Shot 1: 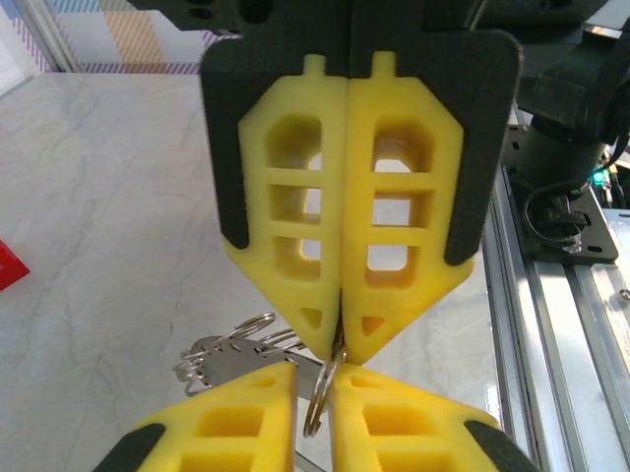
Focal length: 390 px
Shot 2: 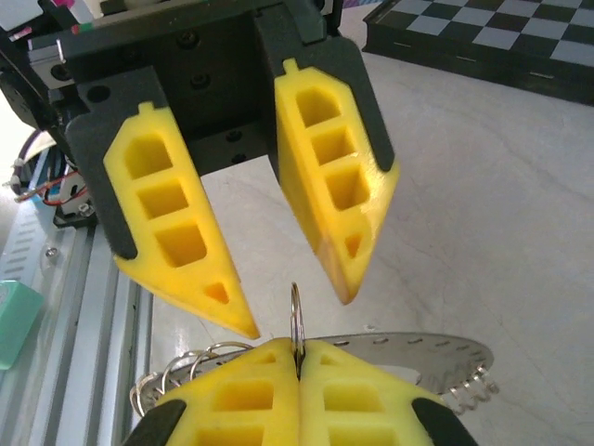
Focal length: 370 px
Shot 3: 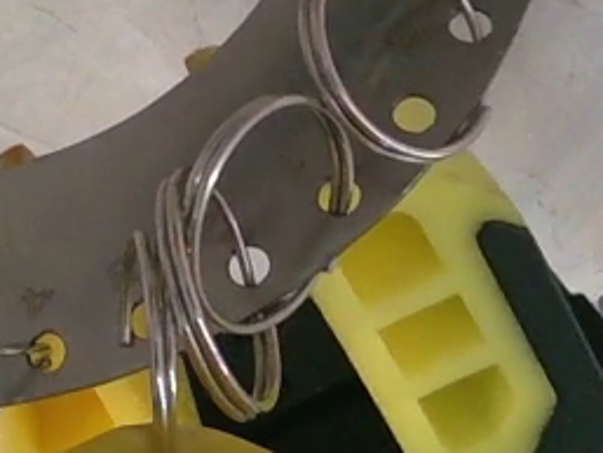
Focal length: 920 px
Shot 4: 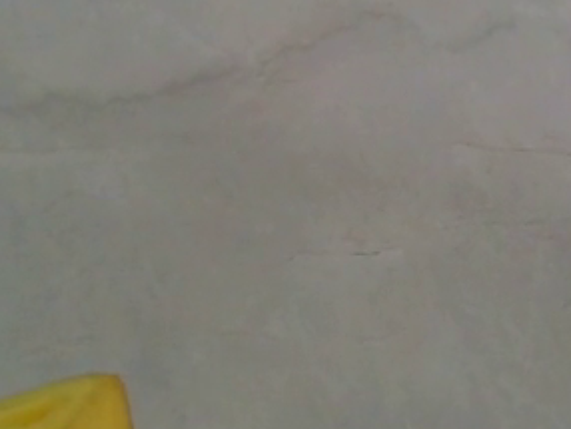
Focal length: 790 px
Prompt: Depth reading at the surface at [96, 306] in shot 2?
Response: It's 0.301 m away.

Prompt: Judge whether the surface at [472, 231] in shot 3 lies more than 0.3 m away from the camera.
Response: No

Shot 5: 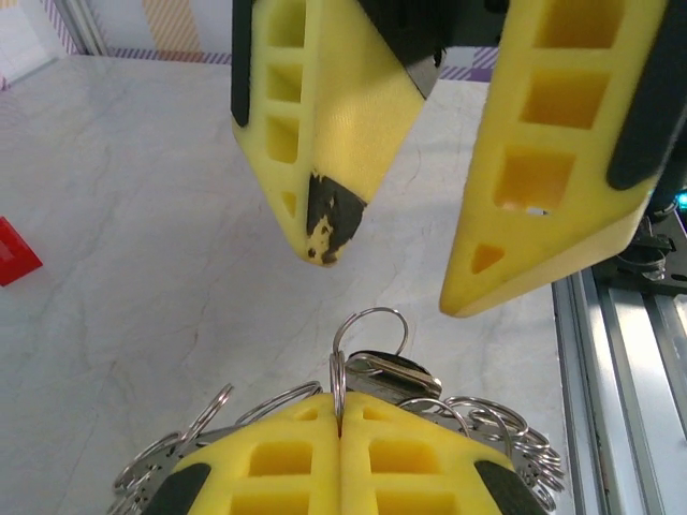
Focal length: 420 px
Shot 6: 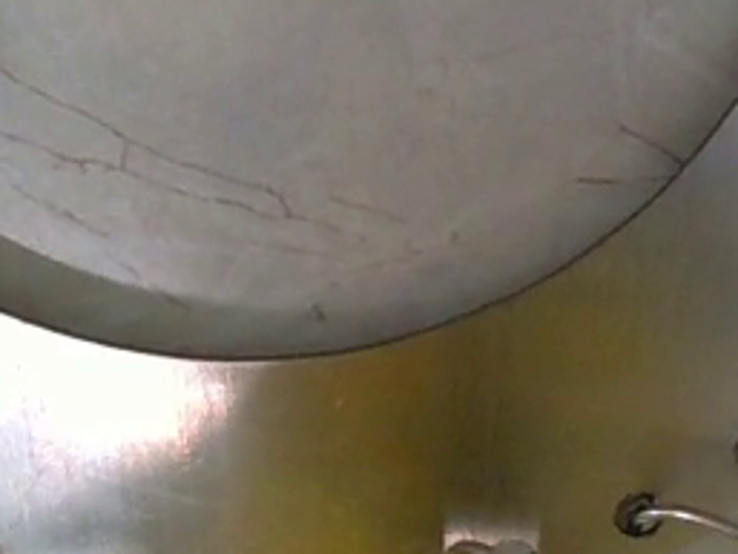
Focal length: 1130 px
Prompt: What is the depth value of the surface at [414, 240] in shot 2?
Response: 0.306 m.

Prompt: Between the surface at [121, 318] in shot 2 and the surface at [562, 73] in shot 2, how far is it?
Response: The distance is about 0.483 m.

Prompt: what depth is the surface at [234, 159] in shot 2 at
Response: About 0.151 m from the camera.

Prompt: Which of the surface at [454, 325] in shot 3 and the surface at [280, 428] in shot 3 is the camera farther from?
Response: The surface at [280, 428] in shot 3 is the more distant one.

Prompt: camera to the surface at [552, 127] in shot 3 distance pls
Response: Around 0.453 m.

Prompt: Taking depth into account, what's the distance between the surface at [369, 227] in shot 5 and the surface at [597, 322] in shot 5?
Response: The distance is about 0.180 m.

